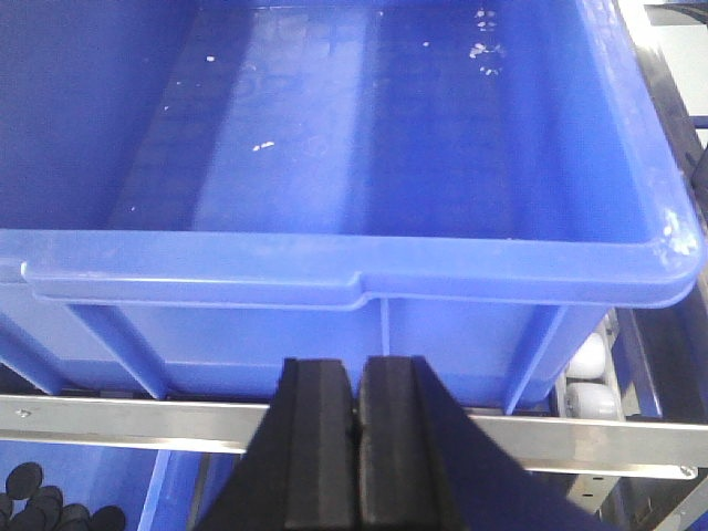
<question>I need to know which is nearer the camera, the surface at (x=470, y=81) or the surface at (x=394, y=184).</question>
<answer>The surface at (x=394, y=184).</answer>
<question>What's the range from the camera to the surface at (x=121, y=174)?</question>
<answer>Approx. 449 mm.</answer>
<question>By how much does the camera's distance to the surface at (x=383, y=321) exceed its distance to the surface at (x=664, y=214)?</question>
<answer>Approx. 45 mm.</answer>
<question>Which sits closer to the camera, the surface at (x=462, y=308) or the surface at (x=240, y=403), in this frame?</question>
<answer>The surface at (x=462, y=308).</answer>
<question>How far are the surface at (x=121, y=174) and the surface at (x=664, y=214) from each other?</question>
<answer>Approx. 395 mm.</answer>
